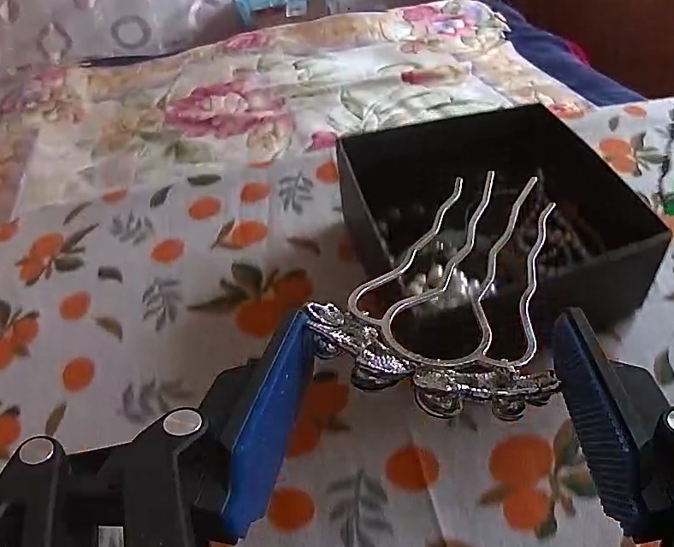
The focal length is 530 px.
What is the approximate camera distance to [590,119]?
366 mm

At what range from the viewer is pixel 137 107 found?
111.3 cm

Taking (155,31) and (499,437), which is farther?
(155,31)

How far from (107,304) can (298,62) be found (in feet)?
3.440

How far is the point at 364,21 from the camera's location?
1301 mm

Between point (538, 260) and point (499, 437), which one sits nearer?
point (499, 437)

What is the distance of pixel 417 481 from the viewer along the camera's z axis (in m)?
0.201

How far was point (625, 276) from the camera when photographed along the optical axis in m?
0.209

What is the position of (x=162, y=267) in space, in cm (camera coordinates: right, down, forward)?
(-10.3, -0.1, 30.0)

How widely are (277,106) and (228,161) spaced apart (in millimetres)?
211

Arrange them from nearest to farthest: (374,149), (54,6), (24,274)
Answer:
(374,149) < (24,274) < (54,6)

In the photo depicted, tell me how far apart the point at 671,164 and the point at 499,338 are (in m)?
0.239

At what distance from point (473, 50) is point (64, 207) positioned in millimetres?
1103

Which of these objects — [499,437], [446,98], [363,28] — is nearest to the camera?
[499,437]

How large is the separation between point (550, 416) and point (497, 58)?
1131mm

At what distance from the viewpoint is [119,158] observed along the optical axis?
95.0cm

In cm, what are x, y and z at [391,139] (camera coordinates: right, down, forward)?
(2.9, -7.2, 27.7)

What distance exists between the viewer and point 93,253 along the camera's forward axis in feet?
1.030

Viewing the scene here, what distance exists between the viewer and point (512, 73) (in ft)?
3.504

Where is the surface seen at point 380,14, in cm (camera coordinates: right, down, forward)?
(10.2, -70.9, 132.1)

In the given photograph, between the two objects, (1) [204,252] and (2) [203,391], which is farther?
(1) [204,252]

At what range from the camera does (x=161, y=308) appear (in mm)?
278

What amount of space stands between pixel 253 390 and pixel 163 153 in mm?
937
